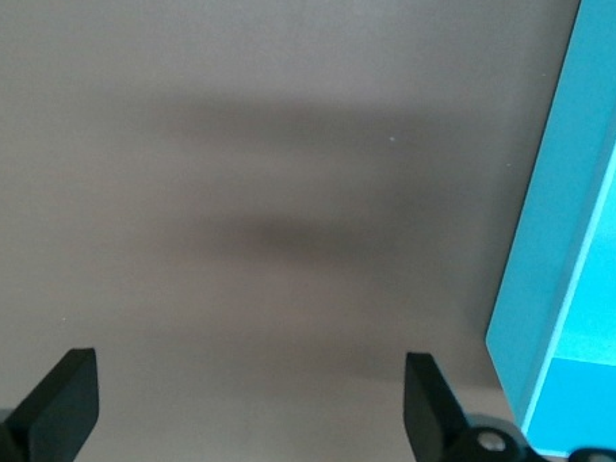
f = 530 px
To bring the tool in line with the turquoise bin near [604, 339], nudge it right.
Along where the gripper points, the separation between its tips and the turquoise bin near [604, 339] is 25 centimeters.
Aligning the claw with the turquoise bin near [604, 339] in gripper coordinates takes 27 centimeters to the right and 10 centimeters down.
